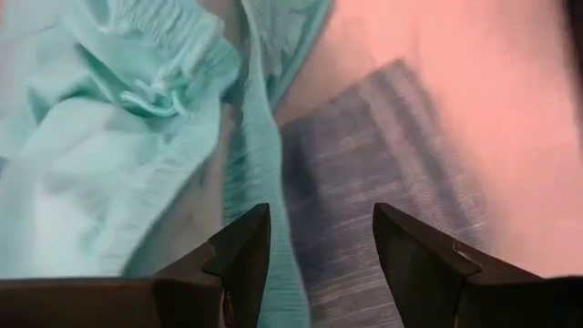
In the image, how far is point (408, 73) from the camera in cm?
17.4

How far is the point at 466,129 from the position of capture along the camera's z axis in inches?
6.13

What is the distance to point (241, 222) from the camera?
0.088 m

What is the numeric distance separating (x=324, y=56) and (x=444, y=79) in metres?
0.077

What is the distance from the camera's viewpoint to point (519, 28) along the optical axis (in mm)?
159

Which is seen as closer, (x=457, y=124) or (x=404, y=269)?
(x=404, y=269)

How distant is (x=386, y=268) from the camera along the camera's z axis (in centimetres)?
9.4

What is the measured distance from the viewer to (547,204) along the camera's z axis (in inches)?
5.42

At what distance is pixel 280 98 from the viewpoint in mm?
203

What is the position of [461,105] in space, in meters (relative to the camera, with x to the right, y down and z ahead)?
(0.091, -0.034, 0.160)

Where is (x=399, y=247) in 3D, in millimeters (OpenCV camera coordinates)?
(30, 23, 84)

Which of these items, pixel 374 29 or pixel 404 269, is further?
pixel 374 29

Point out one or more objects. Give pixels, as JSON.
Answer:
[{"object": "striped garment", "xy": [383, 173]}]

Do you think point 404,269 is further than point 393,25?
No

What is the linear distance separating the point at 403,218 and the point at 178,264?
64 mm

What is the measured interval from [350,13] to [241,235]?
17.8cm

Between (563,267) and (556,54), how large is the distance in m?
0.105

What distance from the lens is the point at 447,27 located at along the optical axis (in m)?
0.174
